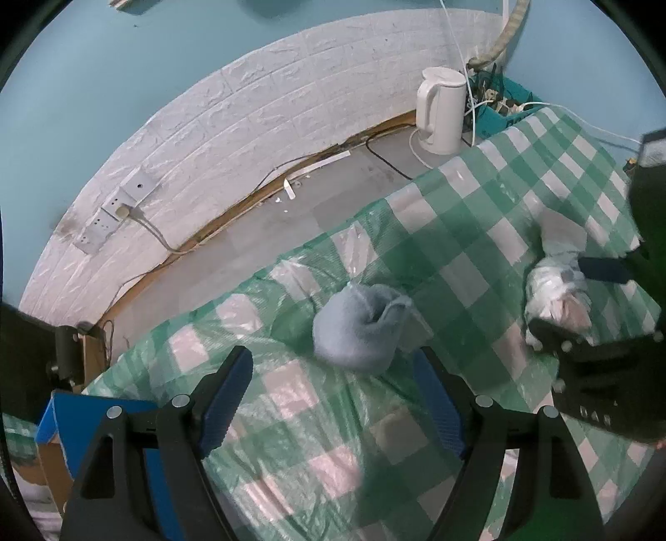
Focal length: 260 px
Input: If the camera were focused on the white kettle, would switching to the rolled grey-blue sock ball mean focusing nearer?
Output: yes
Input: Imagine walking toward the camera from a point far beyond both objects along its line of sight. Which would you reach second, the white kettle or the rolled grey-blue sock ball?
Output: the rolled grey-blue sock ball
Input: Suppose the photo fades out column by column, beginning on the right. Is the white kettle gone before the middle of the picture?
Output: yes
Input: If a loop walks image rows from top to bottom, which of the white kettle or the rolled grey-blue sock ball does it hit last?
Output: the rolled grey-blue sock ball
